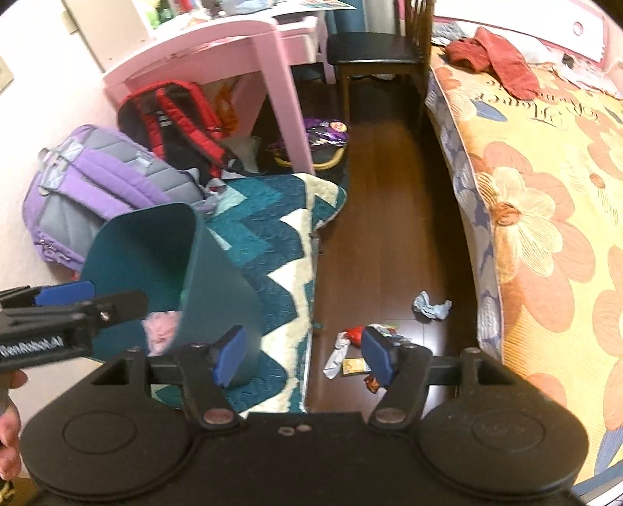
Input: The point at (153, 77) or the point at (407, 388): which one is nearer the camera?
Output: The point at (407, 388).
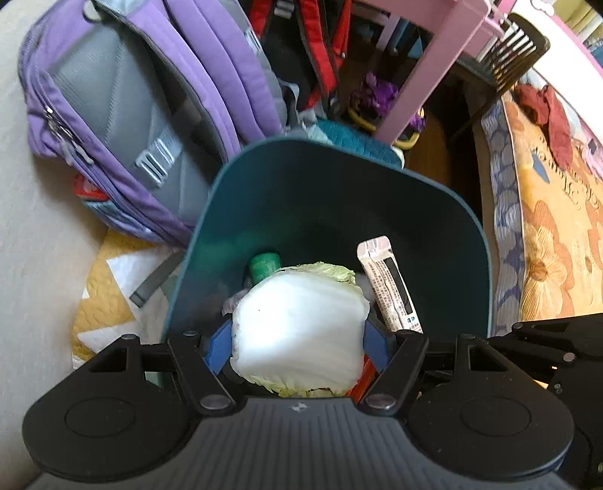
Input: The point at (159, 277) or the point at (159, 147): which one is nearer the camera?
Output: The point at (159, 147).
